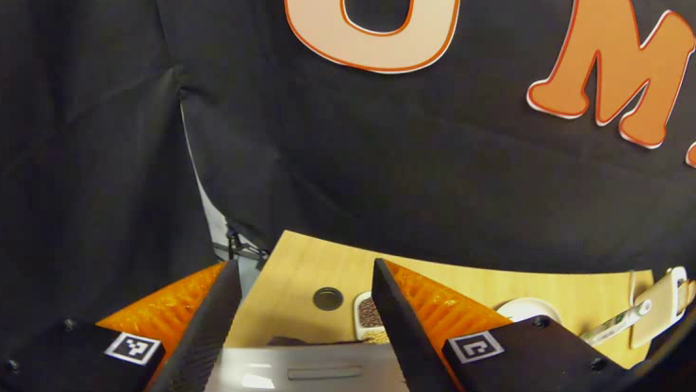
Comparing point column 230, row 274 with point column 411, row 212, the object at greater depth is point column 411, row 212.
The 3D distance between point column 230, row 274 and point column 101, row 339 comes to 8.1 cm.
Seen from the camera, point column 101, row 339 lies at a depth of 6.0 cm.
